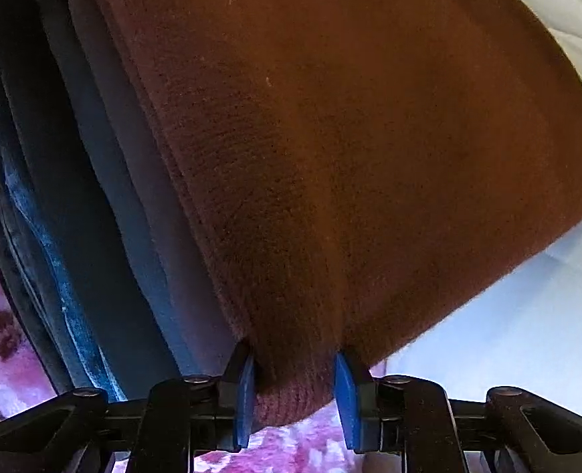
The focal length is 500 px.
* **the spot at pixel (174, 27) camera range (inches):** 5.1
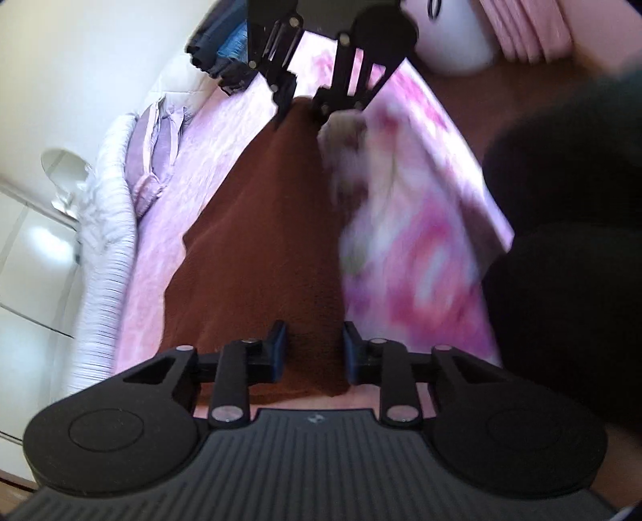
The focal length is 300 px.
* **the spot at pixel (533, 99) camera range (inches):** 25.1
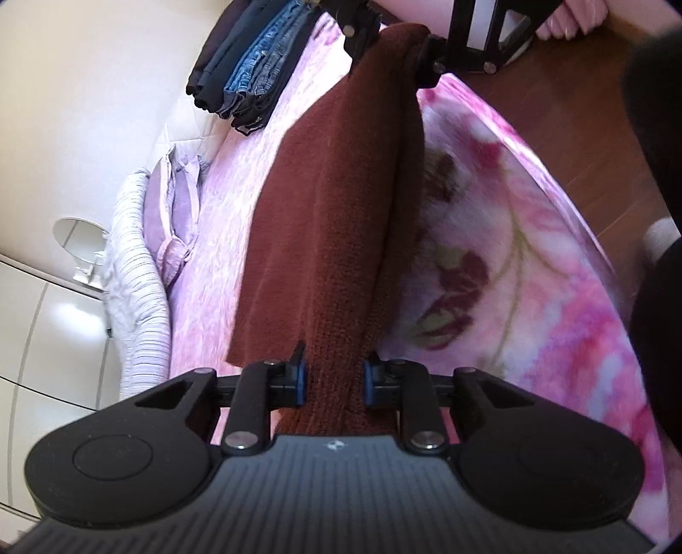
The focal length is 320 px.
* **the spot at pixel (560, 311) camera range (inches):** 4.0
